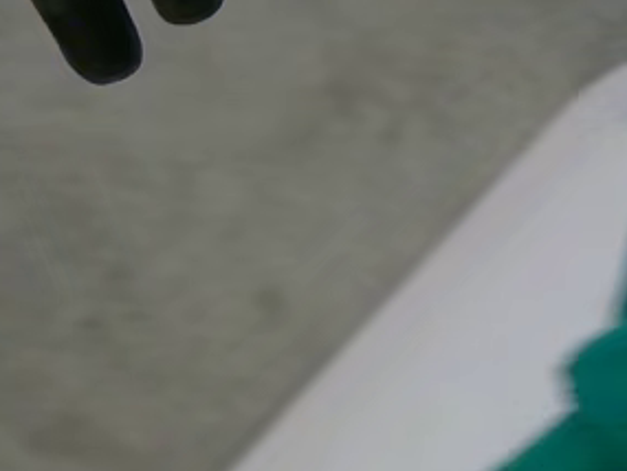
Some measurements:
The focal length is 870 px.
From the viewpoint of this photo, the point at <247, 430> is 69 centimetres away.
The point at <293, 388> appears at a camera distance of 71 centimetres.
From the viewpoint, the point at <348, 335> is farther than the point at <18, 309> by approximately 10 centimetres.
